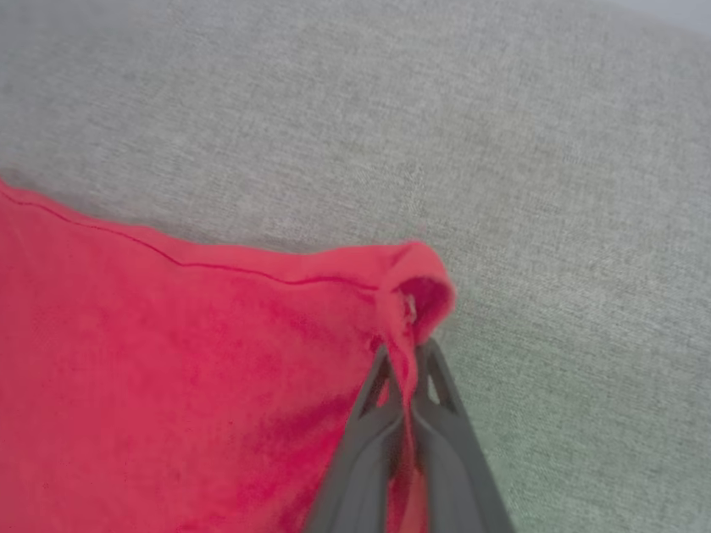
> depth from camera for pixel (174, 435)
Around 13.8 cm.
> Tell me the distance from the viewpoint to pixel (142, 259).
Around 15.3 cm.
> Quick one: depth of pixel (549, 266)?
Around 15.4 cm.
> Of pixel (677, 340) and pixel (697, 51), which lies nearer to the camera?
Pixel (677, 340).
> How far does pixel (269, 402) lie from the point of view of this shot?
Around 13.8 cm.
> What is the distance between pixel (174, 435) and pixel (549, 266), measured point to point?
Around 14.3 cm.
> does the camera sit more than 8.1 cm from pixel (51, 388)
Yes.
